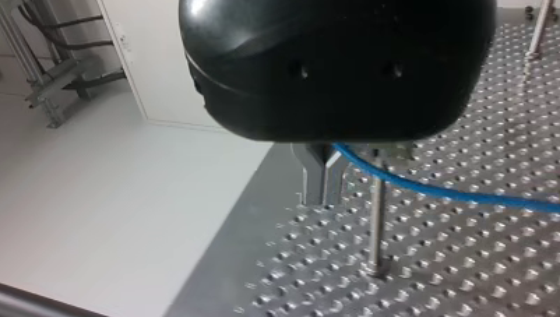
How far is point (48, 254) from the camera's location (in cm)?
130.8

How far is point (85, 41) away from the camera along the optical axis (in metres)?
1.87

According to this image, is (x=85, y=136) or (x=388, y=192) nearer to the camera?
(x=388, y=192)

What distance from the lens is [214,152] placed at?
1580 millimetres

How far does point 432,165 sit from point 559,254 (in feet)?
0.41

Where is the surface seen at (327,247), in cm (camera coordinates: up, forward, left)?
(-6.9, 32.6, -3.7)

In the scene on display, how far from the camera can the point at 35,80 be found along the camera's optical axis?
5.758 ft

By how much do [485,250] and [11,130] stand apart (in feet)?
6.79

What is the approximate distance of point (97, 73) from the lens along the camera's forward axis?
197.7cm

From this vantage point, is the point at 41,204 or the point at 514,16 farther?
the point at 41,204

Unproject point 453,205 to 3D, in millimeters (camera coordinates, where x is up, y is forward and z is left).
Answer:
(-39, 344, -142)

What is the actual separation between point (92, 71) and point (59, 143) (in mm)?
392

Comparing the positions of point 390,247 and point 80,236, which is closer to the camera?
point 390,247

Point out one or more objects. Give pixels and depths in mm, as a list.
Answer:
- thin post (374, 222): 277 mm

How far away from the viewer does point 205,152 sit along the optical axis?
1.59m

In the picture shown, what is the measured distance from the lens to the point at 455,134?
1.371 feet

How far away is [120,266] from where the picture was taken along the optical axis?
1.24 m

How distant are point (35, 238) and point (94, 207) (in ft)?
0.63
